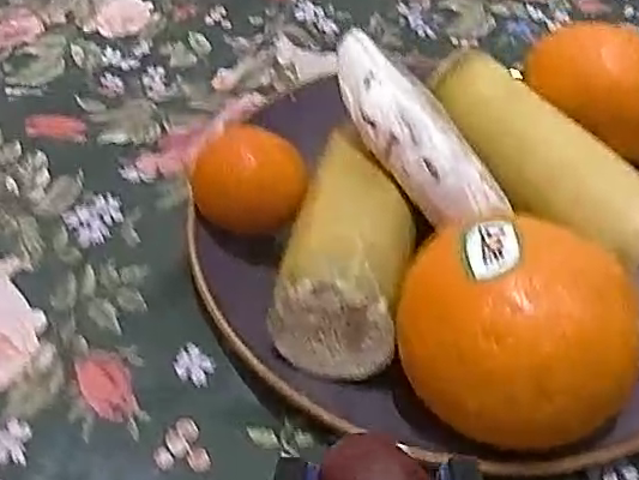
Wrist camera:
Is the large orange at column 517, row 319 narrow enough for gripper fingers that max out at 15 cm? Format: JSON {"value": true}
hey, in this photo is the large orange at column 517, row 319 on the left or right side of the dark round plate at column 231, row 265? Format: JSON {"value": "right"}
